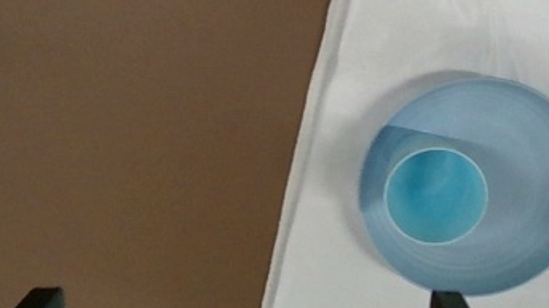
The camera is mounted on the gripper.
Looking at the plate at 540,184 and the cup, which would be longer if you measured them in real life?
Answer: plate
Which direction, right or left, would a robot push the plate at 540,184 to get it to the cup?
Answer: left
